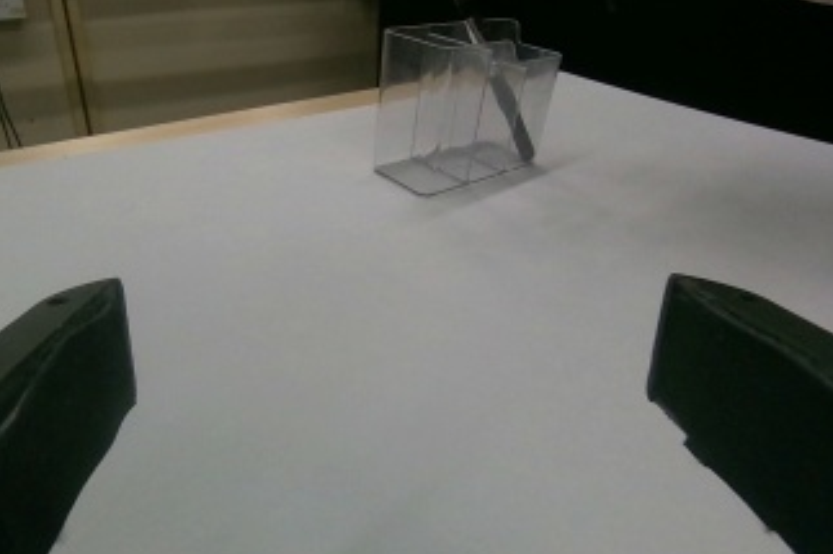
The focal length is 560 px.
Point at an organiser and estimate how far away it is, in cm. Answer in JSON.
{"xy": [434, 122], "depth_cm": 36.0}
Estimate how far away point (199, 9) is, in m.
1.467
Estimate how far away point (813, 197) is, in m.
0.421
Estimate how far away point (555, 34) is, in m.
1.037
